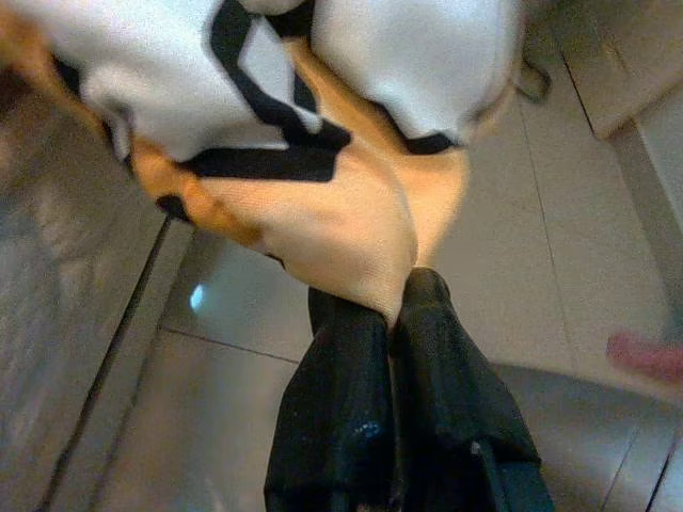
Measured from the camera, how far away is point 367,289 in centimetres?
7.5

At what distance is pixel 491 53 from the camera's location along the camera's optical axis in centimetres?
10.7

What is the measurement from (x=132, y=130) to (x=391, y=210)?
4.5cm

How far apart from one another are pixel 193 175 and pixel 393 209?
36mm

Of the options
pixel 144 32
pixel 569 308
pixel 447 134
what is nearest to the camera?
pixel 144 32

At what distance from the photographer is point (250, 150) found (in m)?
0.069

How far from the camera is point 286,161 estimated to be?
2.75 inches

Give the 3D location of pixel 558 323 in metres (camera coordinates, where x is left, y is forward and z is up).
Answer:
(-0.449, 0.921, -0.139)

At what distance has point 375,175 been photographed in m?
0.082

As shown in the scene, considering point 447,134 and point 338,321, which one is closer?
point 338,321

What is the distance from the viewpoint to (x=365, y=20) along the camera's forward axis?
0.084 metres

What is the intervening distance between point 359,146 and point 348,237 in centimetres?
2.1

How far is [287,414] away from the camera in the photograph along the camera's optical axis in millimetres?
64

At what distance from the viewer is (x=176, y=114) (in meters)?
0.063

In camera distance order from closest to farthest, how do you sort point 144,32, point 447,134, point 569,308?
point 144,32
point 447,134
point 569,308

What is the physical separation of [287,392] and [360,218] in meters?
0.031

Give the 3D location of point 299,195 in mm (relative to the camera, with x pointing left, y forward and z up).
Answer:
(8, 69, 10)

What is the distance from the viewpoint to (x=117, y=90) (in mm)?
63

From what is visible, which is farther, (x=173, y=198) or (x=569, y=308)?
(x=569, y=308)

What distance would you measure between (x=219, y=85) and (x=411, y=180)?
52 millimetres

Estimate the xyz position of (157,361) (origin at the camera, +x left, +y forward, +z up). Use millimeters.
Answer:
(257, 582, -138)
